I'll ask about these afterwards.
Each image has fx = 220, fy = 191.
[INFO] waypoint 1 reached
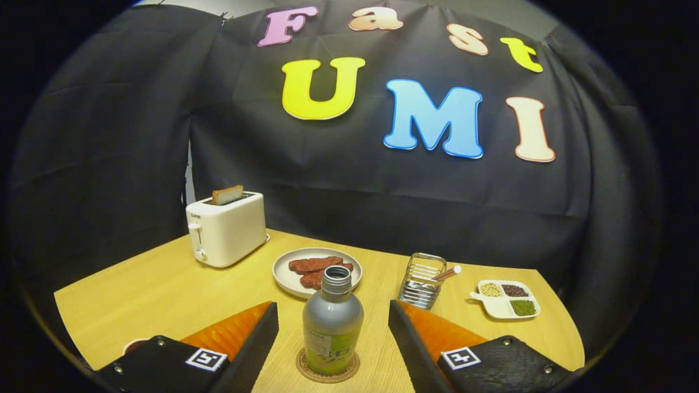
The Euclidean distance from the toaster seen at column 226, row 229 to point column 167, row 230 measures 66.4 cm.
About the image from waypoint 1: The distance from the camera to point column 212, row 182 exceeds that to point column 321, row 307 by 73.8 cm.
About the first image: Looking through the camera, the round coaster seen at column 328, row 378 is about 18.2 cm away.
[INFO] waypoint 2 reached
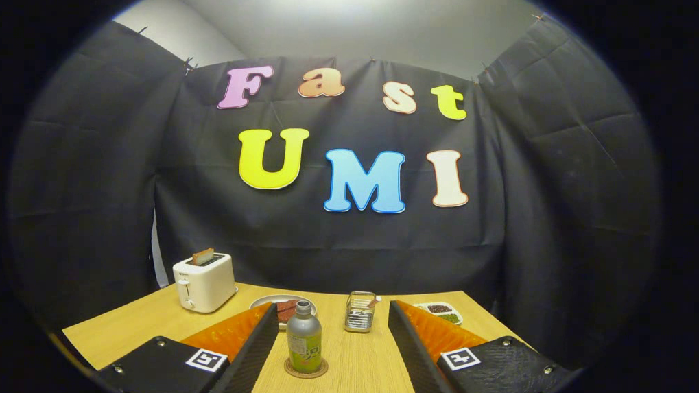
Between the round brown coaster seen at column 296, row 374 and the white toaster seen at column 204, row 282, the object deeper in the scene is the white toaster.
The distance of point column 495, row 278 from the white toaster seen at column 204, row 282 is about 108.7 cm.
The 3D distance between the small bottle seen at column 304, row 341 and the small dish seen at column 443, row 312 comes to 42.4 cm.
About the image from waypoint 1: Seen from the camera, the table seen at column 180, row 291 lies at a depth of 33.6 cm.
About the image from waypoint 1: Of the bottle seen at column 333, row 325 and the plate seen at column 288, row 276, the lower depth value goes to the bottle.
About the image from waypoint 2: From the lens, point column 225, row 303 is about 54.7 cm away.
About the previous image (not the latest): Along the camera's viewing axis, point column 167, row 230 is 79.4 cm out.
